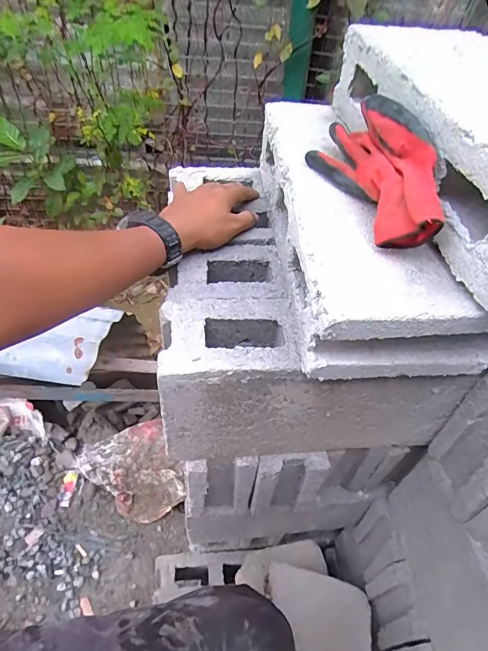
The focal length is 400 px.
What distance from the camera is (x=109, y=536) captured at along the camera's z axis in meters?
1.261

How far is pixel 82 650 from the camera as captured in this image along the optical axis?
0.429 m

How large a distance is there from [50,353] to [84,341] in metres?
0.094

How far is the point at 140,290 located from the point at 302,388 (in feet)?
4.257

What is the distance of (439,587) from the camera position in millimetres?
546

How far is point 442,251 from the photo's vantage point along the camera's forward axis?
0.354 meters

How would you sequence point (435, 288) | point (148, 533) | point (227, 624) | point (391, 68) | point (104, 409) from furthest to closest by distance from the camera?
point (104, 409) > point (148, 533) > point (227, 624) > point (391, 68) > point (435, 288)

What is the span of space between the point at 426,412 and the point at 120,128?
3.816ft

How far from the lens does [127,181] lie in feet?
4.629

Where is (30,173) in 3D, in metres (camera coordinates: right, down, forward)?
(-0.822, -0.585, 1.544)

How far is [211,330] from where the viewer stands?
440mm

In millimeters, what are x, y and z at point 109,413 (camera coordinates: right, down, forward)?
(-509, 331, 1513)

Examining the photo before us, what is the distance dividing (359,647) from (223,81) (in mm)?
1612

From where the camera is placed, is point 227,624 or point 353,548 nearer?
point 227,624

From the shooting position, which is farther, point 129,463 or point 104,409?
point 104,409

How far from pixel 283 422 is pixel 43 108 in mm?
1534

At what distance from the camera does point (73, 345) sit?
3.347 ft

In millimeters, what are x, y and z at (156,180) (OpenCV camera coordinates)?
(-381, -632, 1743)

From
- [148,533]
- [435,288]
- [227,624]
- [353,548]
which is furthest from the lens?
[148,533]

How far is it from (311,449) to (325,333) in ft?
0.883

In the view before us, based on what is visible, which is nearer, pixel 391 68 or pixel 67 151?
pixel 391 68

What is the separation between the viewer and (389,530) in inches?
26.71

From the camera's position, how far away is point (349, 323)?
1.032 feet
